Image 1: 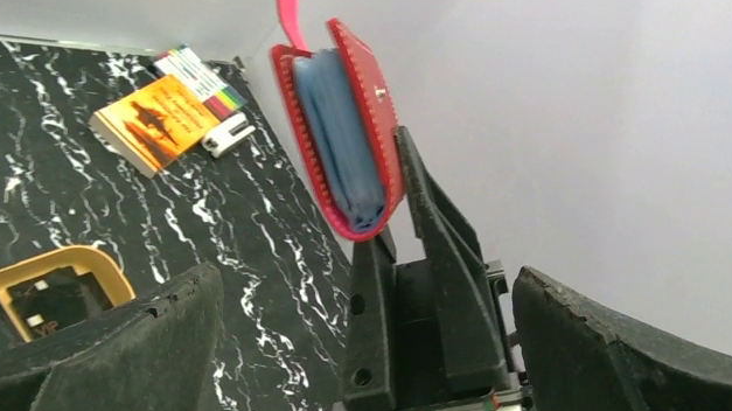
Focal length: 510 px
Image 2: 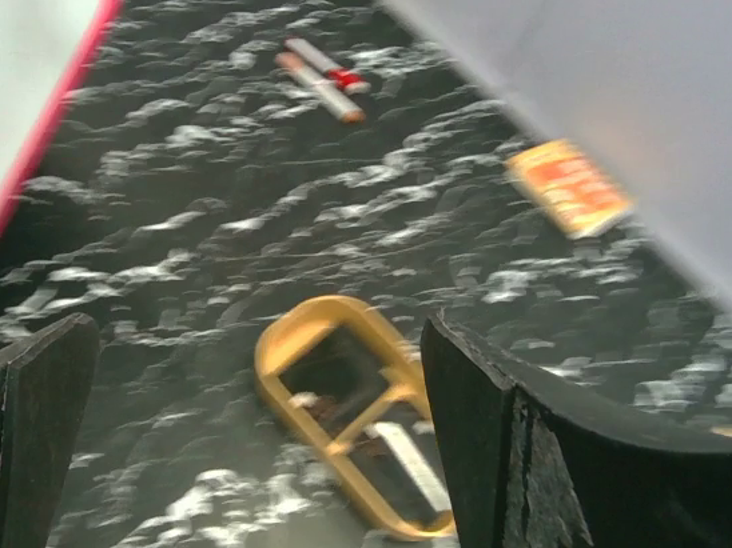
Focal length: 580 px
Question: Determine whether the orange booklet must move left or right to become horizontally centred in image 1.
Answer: right

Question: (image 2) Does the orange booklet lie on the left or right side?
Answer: right

